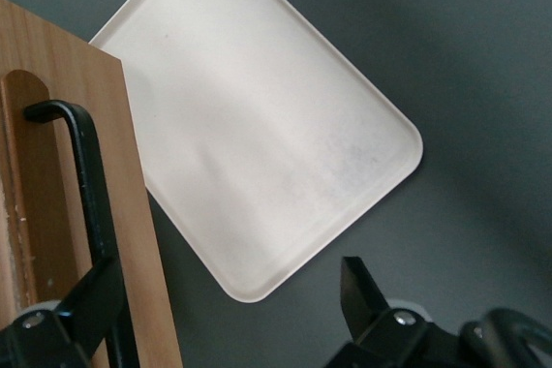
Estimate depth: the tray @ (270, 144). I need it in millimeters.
420 mm
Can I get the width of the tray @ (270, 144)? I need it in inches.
10.6 in
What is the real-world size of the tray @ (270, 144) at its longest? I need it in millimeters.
382 mm
